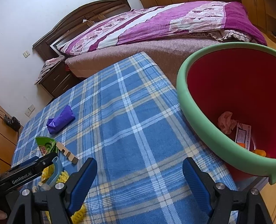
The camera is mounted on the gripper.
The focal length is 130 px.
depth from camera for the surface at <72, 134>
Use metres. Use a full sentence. Seen from the camera, the surface at <72, 134> lies at a depth of 0.238 m.
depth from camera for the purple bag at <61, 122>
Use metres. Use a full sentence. Seen from the camera, the purple bag at <61, 122> lies at a depth of 0.257 m.
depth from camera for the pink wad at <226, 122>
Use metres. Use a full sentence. Seen from the camera, the pink wad at <226, 122> lies at a depth of 0.308 m.
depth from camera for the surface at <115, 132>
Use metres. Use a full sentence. Seen from the camera, the surface at <115, 132> lies at a depth of 0.197 m.
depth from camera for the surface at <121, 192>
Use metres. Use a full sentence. Seen from the camera, the surface at <121, 192> lies at a depth of 0.132 m.
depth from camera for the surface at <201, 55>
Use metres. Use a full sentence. Seen from the camera, the surface at <201, 55> lies at a depth of 0.205 m.
